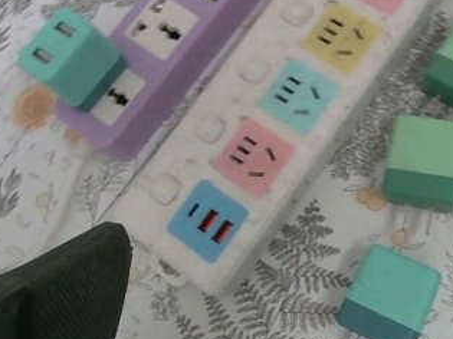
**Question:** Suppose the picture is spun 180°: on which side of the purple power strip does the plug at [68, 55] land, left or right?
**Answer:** right

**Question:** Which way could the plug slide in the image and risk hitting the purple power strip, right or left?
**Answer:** right

